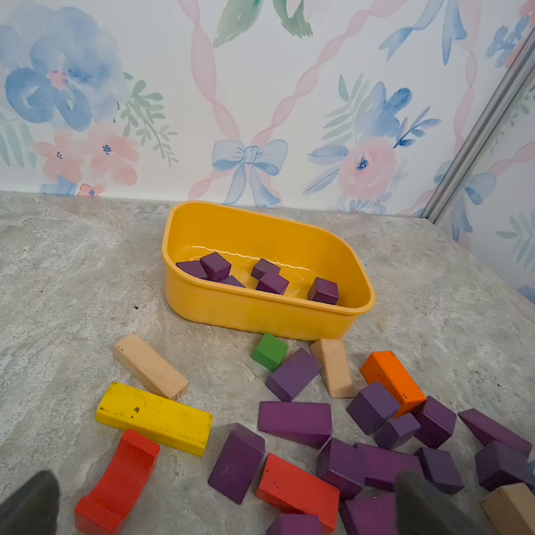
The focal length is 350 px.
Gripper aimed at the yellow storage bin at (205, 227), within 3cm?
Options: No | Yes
No
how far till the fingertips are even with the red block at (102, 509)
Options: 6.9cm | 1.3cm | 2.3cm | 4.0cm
6.9cm
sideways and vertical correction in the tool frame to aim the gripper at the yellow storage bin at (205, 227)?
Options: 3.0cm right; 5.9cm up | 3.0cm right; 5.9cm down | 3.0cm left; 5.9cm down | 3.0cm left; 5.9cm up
3.0cm left; 5.9cm down
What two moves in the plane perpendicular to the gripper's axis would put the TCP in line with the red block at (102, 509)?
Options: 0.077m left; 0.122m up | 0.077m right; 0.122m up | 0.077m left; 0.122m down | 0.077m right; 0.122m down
0.077m left; 0.122m down
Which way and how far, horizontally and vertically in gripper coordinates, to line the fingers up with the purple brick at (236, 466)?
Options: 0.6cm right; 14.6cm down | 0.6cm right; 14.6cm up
0.6cm right; 14.6cm down
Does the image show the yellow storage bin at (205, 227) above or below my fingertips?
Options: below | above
above
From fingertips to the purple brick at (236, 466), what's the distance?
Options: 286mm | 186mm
186mm
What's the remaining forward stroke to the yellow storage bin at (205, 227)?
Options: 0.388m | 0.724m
0.388m
